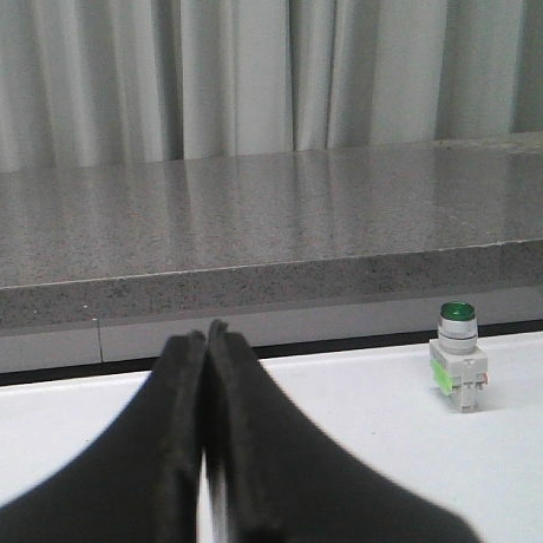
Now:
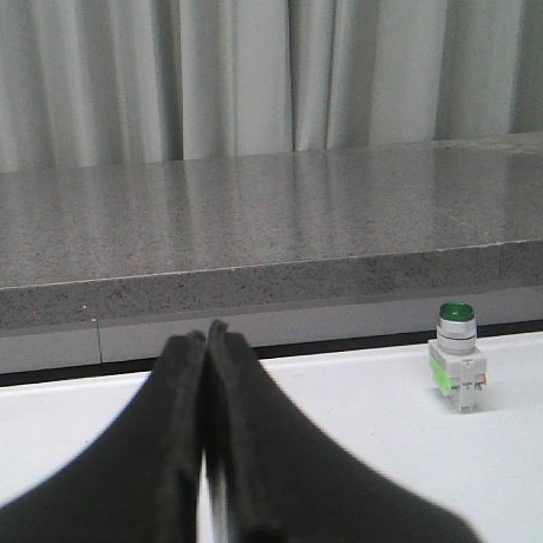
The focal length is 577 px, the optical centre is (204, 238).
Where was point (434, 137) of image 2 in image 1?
[435, 137]
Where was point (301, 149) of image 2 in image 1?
[302, 149]
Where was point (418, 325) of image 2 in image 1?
[419, 324]
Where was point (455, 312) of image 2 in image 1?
[456, 311]
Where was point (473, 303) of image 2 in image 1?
[474, 303]
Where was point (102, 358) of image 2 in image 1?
[102, 357]
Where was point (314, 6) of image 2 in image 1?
[315, 6]
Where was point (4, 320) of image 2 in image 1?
[4, 319]
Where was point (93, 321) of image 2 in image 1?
[94, 321]
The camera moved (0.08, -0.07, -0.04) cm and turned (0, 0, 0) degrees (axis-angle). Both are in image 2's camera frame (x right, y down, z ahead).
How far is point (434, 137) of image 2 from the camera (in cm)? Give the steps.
Match in image 1: (435, 137)
Lens distortion: small
Without the rotation = (435, 137) rotated by (0, 0, 0) degrees = (435, 137)
Shift in x = 435 - 434 = 1 px, too small to triangulate
Estimated depth: about 120.6 cm
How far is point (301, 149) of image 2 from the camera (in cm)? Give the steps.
Match in image 1: (302, 149)
Lens distortion: small
Without the rotation = (302, 149) rotated by (0, 0, 0) degrees = (302, 149)
Shift in x = 302 - 301 = 1 px, too small to triangulate
Estimated depth: about 115.5 cm
